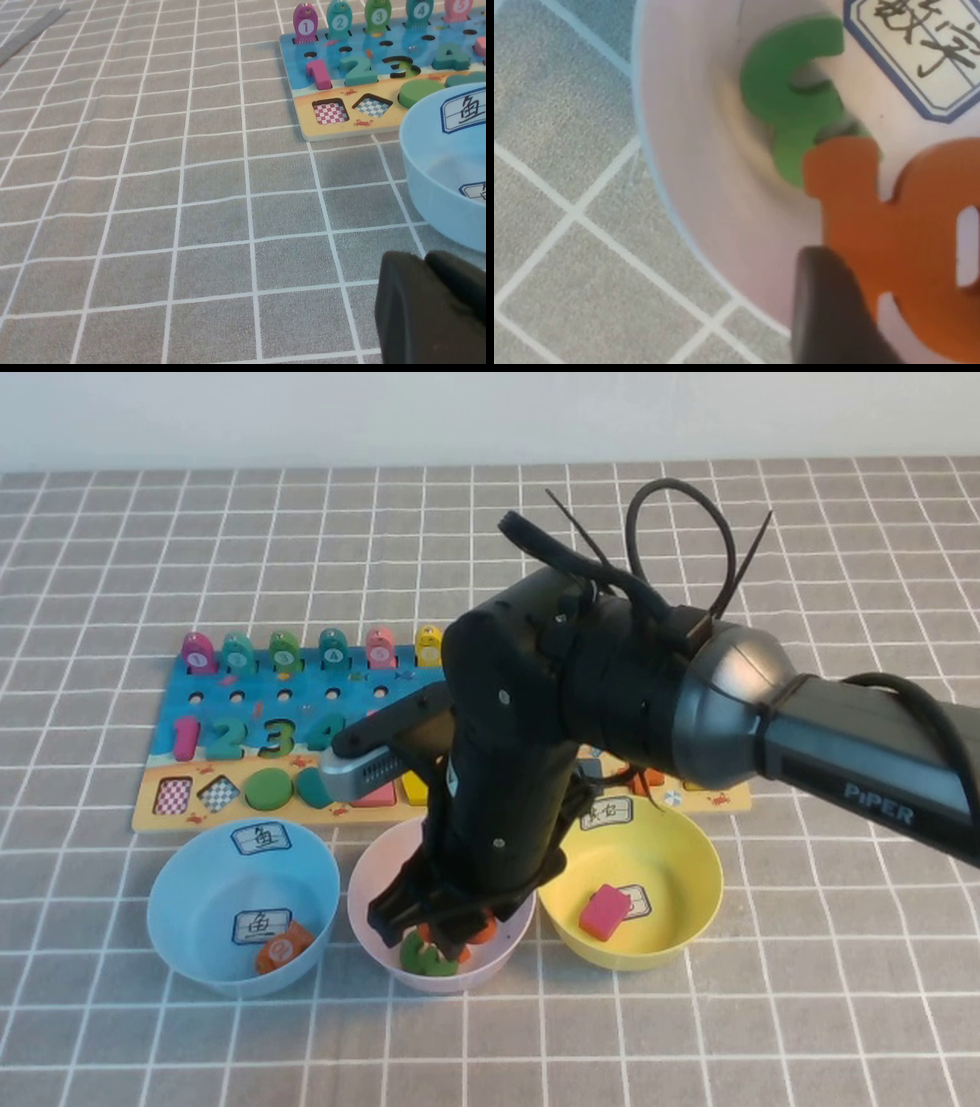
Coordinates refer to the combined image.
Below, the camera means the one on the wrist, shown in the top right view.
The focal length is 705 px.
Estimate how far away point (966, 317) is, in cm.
11.4
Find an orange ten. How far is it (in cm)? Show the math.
Position in the image: (942, 248)
Endpoints: (928, 346), (929, 149)
Span in the image = sqrt((929 - 928)**2 + (346 - 149)**2) = 197 px
Real span ~ 3.2 cm
Depth = focal length * real span / span in the image = 705 * 3.2 / 197 = 11.5 cm
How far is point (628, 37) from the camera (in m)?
0.175
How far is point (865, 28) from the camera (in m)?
0.165
